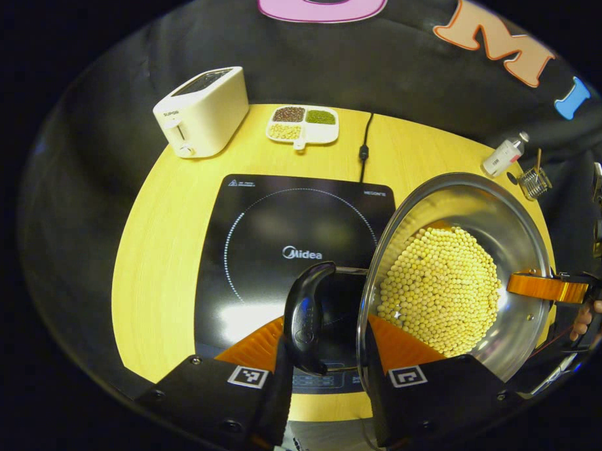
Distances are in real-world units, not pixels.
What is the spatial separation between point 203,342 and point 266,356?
0.628 ft

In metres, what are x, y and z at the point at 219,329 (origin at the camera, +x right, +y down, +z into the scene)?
(-0.106, 0.144, 0.217)

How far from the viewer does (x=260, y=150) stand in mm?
399

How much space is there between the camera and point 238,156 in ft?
1.285

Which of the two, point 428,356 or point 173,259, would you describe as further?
point 173,259

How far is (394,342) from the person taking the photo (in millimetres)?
88

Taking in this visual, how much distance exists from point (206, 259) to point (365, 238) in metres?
0.214

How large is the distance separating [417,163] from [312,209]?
296mm

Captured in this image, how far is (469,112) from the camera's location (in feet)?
1.138

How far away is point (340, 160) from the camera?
38.8 cm

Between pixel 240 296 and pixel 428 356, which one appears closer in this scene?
pixel 428 356

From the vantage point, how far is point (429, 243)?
181 millimetres

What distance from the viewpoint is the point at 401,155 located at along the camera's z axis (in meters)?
0.401

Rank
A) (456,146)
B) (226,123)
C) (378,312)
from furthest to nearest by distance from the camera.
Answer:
(456,146), (226,123), (378,312)

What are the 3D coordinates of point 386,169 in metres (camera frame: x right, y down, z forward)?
(0.169, -0.130, 0.382)

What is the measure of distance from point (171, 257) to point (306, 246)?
22.8 centimetres

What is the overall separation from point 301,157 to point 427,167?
0.279 meters

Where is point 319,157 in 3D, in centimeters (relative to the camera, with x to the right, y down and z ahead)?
(3.4, -15.2, 39.1)

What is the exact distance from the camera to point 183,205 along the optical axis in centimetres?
34.0

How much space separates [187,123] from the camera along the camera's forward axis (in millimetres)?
286

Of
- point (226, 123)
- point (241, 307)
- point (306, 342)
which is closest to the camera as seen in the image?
point (306, 342)

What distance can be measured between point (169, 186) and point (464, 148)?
2.464ft

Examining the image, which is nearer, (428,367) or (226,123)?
(428,367)
